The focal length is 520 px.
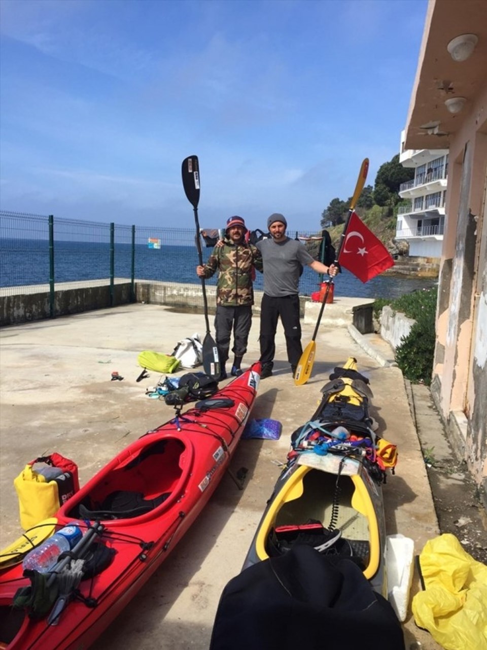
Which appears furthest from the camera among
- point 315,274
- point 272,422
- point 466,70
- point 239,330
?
point 315,274

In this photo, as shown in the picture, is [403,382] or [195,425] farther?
[403,382]

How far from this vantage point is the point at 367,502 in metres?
2.83

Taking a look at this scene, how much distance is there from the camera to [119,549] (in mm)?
2525

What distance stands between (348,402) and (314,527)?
68.0 inches

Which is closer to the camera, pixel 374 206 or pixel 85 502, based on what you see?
pixel 85 502

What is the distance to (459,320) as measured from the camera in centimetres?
511

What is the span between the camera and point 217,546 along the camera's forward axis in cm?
320

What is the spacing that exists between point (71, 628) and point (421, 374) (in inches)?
247

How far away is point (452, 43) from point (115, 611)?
4021mm

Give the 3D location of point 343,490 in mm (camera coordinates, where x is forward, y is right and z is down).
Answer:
(3400, 656, 1086)

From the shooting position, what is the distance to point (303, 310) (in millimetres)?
12641

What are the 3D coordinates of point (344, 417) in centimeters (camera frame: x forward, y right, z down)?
(392, 76, 70)

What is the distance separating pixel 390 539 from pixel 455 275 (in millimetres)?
3530

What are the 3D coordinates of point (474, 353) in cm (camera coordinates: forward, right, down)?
(434, 193, 24)

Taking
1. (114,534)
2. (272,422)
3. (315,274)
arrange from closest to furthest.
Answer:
(114,534) → (272,422) → (315,274)

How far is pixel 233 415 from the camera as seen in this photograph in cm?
428

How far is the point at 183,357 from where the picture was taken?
7.35 m

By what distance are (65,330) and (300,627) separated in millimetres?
9006

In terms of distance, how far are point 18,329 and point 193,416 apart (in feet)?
23.4

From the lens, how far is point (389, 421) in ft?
17.5

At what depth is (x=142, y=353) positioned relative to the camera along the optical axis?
23.5 feet

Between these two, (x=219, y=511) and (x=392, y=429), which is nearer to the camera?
(x=219, y=511)
